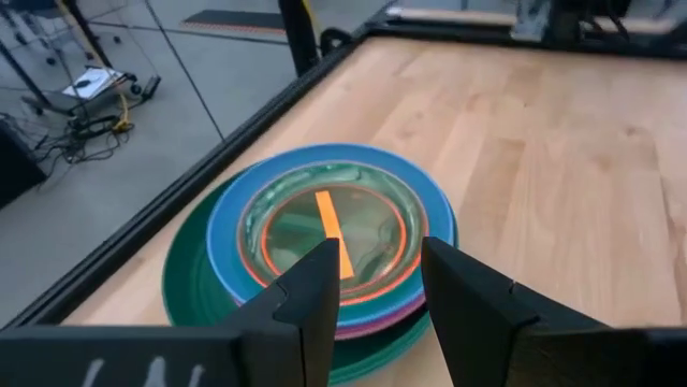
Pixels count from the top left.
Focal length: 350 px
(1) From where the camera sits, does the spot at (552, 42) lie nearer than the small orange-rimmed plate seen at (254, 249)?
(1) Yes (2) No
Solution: (2) No
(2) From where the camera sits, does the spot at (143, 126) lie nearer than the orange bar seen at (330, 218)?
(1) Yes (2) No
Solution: (2) No
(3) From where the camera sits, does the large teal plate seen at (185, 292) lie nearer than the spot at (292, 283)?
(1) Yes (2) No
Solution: (2) No
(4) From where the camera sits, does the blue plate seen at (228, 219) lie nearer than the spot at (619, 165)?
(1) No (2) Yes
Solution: (2) Yes
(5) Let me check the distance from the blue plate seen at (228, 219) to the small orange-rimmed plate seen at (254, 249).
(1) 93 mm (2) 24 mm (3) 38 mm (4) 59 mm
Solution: (3) 38 mm
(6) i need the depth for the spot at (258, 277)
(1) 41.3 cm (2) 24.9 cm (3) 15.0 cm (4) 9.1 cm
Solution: (2) 24.9 cm
